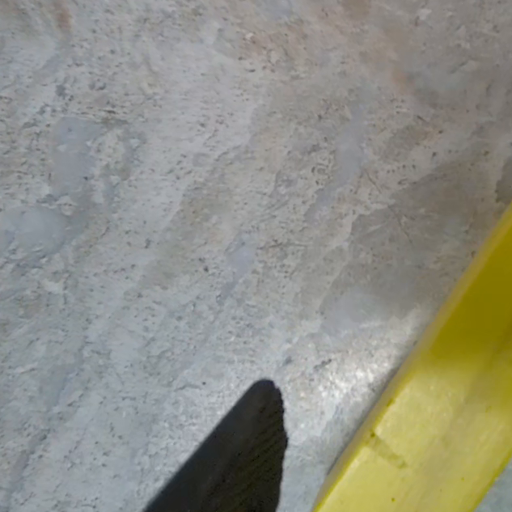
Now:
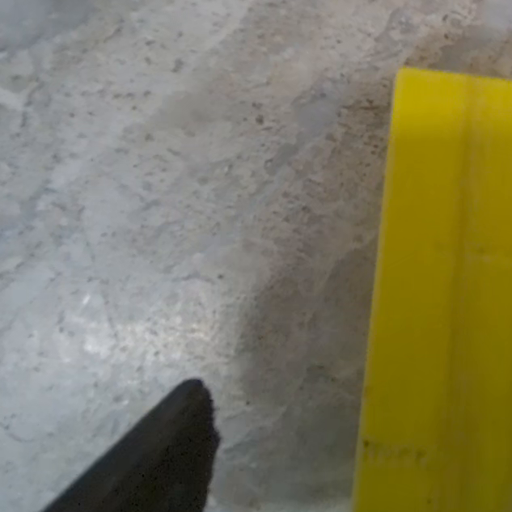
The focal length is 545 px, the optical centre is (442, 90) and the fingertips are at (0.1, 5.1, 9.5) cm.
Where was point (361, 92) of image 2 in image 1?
[267, 236]
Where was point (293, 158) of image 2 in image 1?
[233, 291]
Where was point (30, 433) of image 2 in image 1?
[108, 509]
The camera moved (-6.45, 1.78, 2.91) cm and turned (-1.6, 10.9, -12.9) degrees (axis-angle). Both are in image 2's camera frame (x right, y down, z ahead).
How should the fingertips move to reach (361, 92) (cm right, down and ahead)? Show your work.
In image 1: (267, 236)
Lens distortion: small
With the camera's turn undone = (267, 236) rotated by (1.6, -10.9, 12.9) degrees = (116, 174)
Parallax in x = 116 - 361 = -245 px
Pixels from centre = 116 - 442 = -326 px
Depth = (focal length * move right - pixels from centre * move ahead) / parallax = (545 * (-6.45) - (-326) * 2.91) / (-245) = (-3515.25 - (-948.66)) / (-245) = -2566.59 / (-245) = 10.5 cm
Right of the camera = (x - centre x) * depth / focal length = (361 - 442) * 10.5 / 545 = -1.6 cm
Down from the camera = (y - centre y) * depth / focal length = (92 - 90) * 10.5 / 545 = 0.0 cm
Offset = (right, down, depth) - fingertips = (-1.6, 0.0, 10.5) - (0.1, 5.1, 9.5) = (-1.7, -5.1, 1.0) cm
Would the fingertips close on that exact spot? no
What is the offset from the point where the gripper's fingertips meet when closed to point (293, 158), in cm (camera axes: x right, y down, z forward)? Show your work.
In image 1: (233, 291)
Lens distortion: small
With the camera's turn undone = (233, 291) rotated by (1.6, -10.9, 12.9) degrees = (63, 226)
Parallax in x = 63 - 293 = -230 px
Pixels from centre = 63 - 442 = -379 px
Depth = (focal length * move right - pixels from centre * move ahead) / parallax = (545 * (-6.45) - (-379) * 2.91) / (-230) = (-3515.25 - (-1102.89)) / (-230) = -2412.36 / (-230) = 10.5 cm
Right of the camera = (x - centre x) * depth / focal length = (293 - 442) * 10.5 / 545 = -2.9 cm
Down from the camera = (y - centre y) * depth / focal length = (158 - 90) * 10.5 / 545 = 1.3 cm
Offset = (right, down, depth) - fingertips = (-2.9, 1.3, 10.5) - (0.1, 5.1, 9.5) = (-3.0, -3.8, 1.0) cm
Would the fingertips close on that exact spot? no
